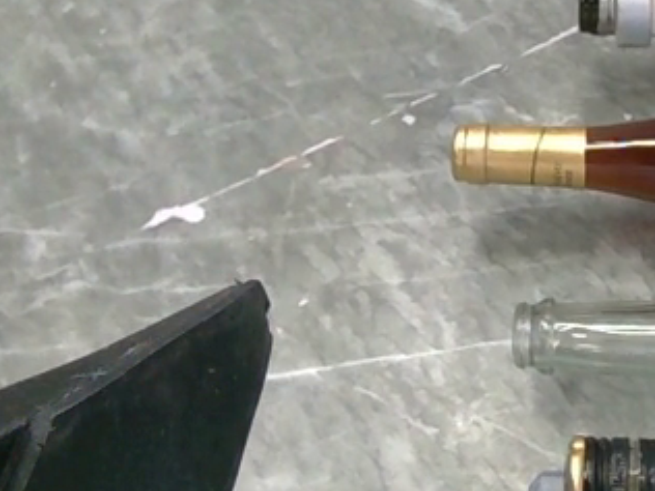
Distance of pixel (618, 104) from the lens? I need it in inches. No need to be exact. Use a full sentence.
In this image, the depth of pixel (618, 104) is roughly 19 inches.
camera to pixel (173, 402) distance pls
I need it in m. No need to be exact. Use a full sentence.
Seen from the camera, pixel (173, 402) lies at a depth of 0.12 meters.
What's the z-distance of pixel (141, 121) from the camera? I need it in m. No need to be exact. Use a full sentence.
Looking through the camera, pixel (141, 121) is about 0.55 meters away.
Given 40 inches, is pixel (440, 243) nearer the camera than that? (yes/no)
yes
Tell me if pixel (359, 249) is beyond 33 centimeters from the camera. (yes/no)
yes
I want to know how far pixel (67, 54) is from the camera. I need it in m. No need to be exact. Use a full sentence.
Relative to the camera, pixel (67, 54) sits at a depth of 0.59 meters.
